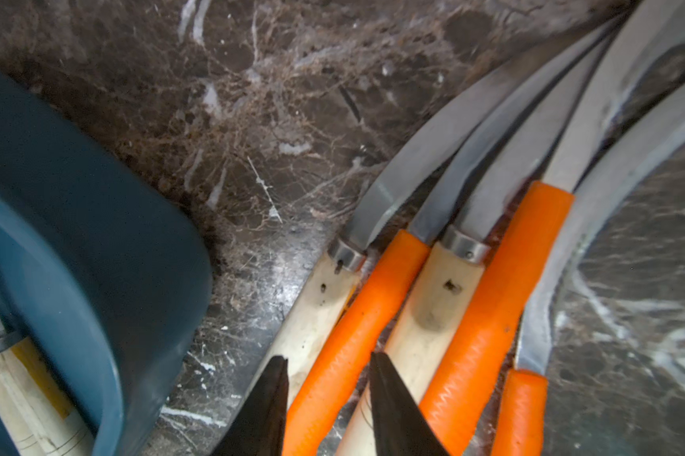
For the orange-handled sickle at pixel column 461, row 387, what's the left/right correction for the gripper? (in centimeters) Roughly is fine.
6 centimeters right

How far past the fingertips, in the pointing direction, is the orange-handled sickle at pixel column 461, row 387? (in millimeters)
Approximately 10 millimeters

